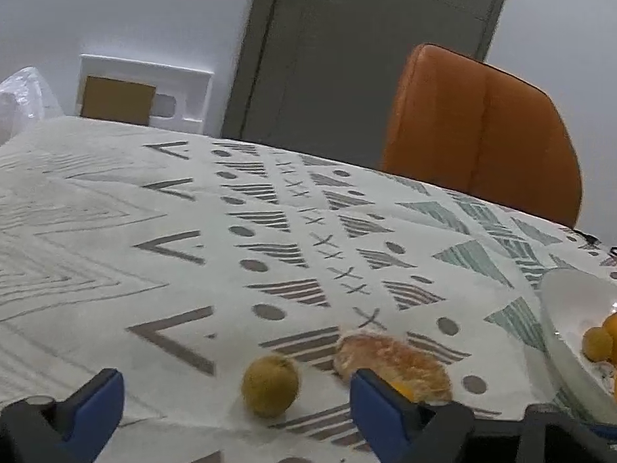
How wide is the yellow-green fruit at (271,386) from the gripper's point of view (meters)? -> 0.026 meters, roughly.
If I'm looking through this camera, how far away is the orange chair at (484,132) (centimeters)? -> Maybe 78.7 centimeters.
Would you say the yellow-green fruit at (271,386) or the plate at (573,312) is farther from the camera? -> The plate, by depth.
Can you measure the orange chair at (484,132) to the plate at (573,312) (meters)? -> My estimate is 0.558 meters.
